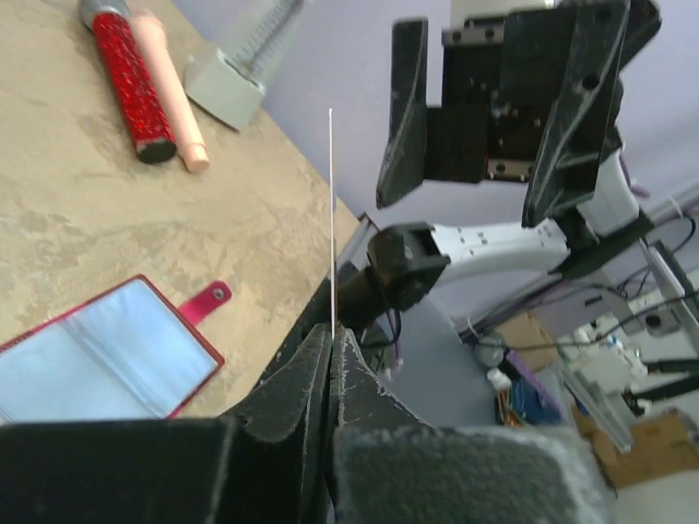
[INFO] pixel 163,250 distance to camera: 0.388 m
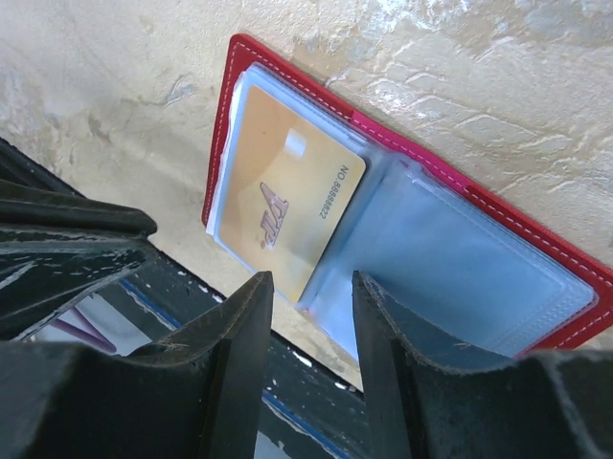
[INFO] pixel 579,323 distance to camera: 0.112 m
